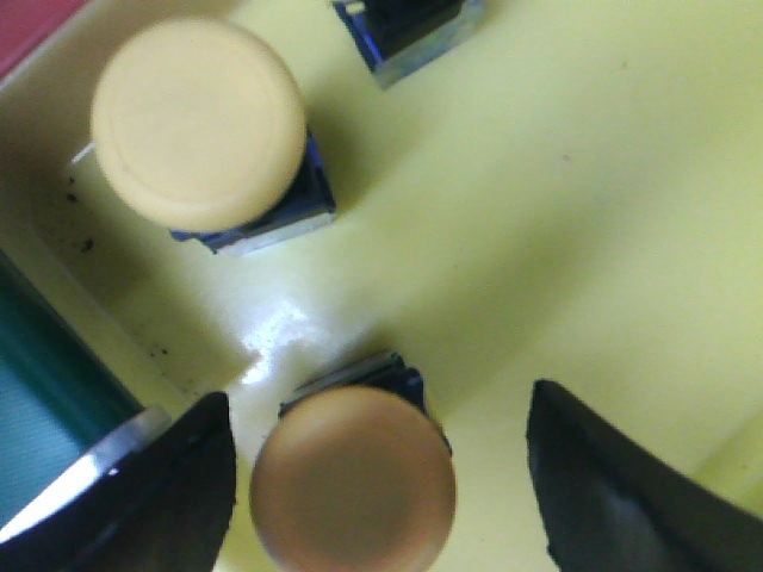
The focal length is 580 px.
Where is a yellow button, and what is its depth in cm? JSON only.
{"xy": [199, 130], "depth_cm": 10.6}
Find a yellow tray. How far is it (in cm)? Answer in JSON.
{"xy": [550, 197], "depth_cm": 18.5}
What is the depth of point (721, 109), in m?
0.185
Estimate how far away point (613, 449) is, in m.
0.087
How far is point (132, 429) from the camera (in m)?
0.119
